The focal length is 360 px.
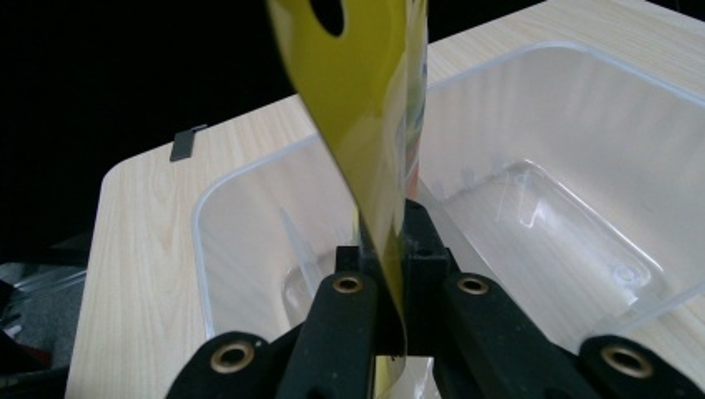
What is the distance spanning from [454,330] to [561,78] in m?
0.213

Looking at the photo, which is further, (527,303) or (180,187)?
(180,187)

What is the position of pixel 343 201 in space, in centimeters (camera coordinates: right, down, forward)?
(-0.6, 0.2, 23.8)

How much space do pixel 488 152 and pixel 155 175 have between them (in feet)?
1.002

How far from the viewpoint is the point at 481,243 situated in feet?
0.788

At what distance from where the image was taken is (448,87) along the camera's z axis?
210mm

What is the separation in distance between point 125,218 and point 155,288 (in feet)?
0.303

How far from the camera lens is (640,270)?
0.209m

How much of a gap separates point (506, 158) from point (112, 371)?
0.307 metres

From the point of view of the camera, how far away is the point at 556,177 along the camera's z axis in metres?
0.258

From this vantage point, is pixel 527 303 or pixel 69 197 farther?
pixel 69 197

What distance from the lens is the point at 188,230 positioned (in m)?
0.298

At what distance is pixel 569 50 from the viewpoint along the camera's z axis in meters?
0.209

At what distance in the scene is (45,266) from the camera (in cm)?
115.4

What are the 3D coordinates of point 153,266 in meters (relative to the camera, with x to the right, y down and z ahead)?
(-0.155, 0.053, 0.280)

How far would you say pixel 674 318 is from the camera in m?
0.191

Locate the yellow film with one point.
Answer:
(366,123)

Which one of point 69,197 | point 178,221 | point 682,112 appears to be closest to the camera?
point 682,112
